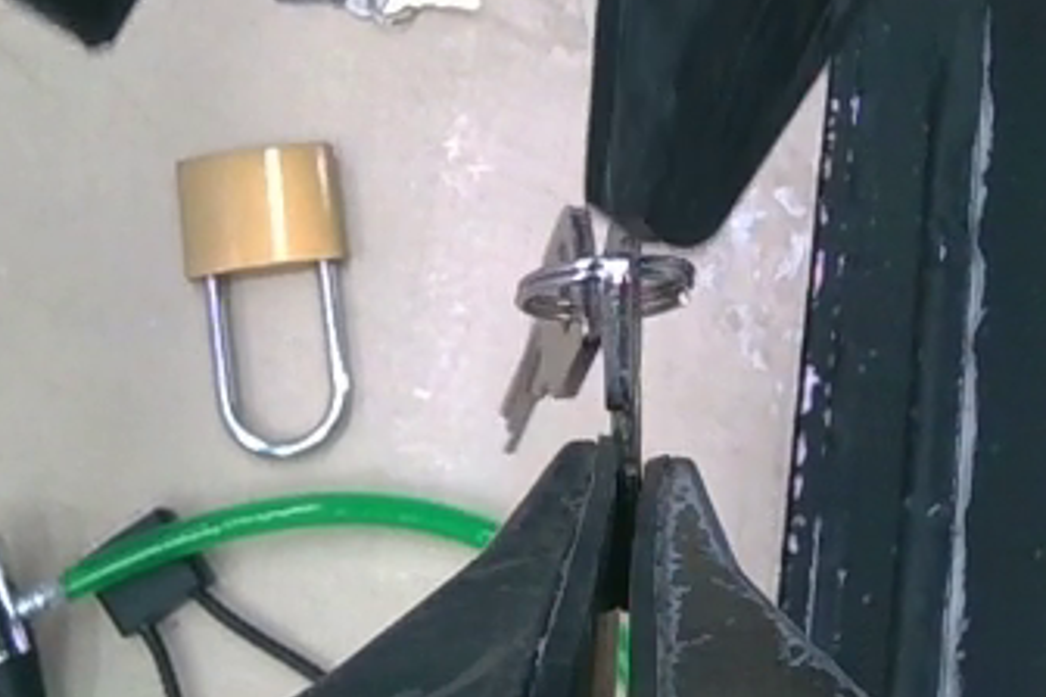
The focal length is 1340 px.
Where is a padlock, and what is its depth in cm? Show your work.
Location: (256, 194)
Edges: (256, 146), (283, 456)
Apparent size = √((283 - 256)² + (456 - 146)²) = 311 px
Real size ≈ 11.3 cm
Distance = focal length × real size / apparent size = 1340 × 11.3 / 311 = 48.7 cm
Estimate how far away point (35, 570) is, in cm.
46.1
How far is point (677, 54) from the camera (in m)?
0.09
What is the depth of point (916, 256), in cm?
52.2
